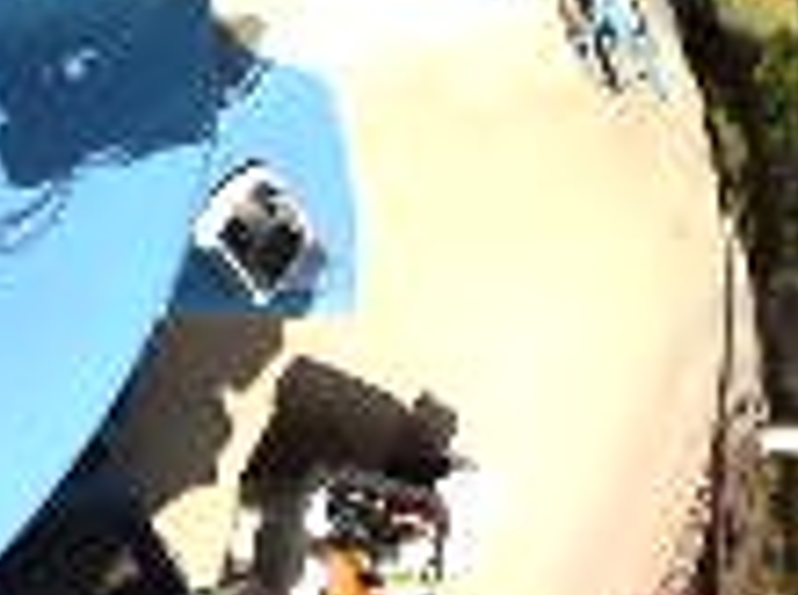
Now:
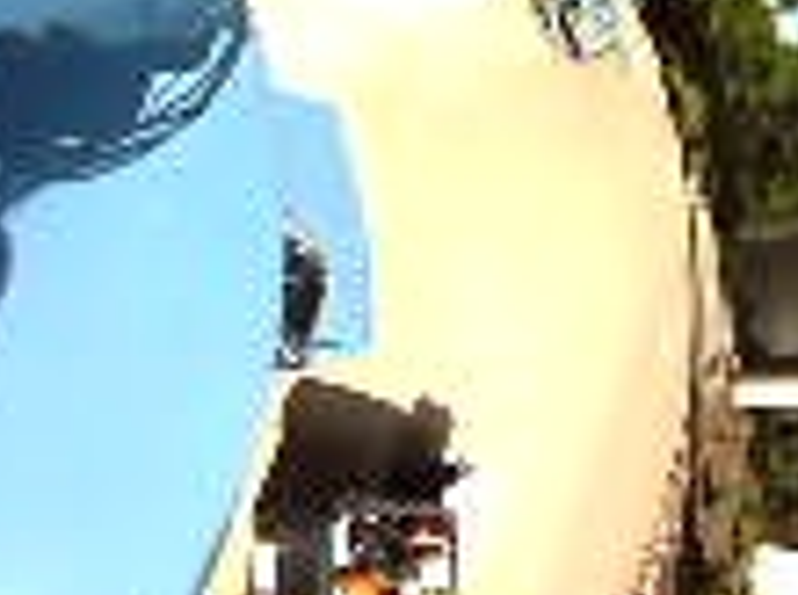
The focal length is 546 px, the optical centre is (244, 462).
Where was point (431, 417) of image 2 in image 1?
[433, 416]
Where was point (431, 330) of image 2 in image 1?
[432, 320]
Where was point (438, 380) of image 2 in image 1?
[439, 373]
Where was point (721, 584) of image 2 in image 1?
out of view
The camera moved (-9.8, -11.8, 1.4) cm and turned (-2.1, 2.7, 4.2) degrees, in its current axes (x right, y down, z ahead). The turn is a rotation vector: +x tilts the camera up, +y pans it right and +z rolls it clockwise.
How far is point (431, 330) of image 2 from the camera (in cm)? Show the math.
Match in image 1: (432, 320)
Lens distortion: too large to triangulate
Depth by eye ≈ 187.8 cm
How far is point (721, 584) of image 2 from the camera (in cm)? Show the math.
Match in image 1: out of view, so can't triangulate
Depth by eye ≈ 475.3 cm
